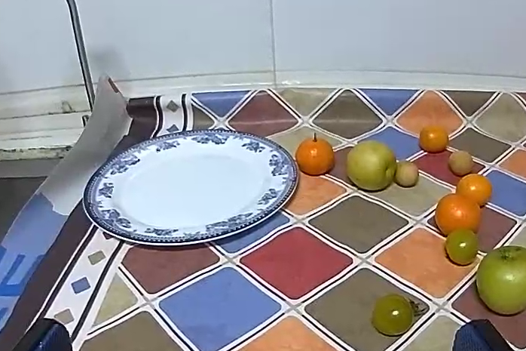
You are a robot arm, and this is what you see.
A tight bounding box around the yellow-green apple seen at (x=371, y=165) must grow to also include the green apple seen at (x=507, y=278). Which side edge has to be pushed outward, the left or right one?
right
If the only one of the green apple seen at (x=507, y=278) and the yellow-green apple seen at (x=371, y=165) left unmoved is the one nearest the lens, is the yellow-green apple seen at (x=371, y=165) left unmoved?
no
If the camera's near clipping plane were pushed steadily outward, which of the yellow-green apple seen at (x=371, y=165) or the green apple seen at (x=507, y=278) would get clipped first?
the green apple
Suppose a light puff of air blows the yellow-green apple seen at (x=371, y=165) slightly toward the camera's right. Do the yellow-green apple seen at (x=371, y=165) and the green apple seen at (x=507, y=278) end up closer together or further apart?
closer together
